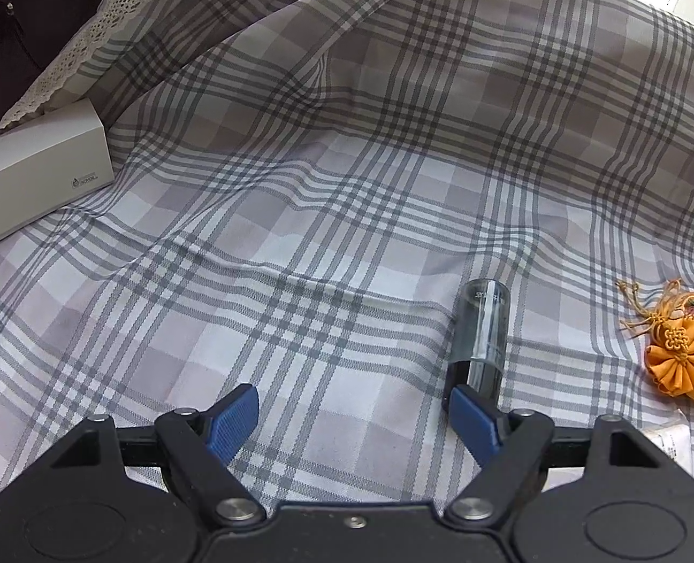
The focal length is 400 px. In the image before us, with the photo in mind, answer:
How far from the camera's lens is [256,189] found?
0.859ft

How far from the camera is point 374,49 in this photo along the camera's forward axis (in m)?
0.278

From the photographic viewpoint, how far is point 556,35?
237 mm

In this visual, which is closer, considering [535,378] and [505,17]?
[535,378]

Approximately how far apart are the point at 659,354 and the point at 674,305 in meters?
0.040

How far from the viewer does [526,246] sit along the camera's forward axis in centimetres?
25.3

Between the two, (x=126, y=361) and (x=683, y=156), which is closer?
(x=126, y=361)

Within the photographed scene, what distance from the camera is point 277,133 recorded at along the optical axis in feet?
1.013

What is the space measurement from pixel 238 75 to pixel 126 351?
21.2 cm

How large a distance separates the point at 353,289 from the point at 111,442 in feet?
0.527

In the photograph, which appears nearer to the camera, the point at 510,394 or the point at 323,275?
the point at 510,394

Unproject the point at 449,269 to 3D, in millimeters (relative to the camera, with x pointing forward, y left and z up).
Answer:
(237, -62, 8)

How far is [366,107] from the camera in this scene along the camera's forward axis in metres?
0.307

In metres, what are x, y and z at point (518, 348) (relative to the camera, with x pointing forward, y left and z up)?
(0.210, -0.097, -0.037)

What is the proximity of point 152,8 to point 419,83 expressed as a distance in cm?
22.4

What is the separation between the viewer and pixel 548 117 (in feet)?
0.893

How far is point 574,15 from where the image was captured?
0.746 ft

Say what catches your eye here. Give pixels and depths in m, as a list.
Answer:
- dark bottle (479, 340): 0.184 m
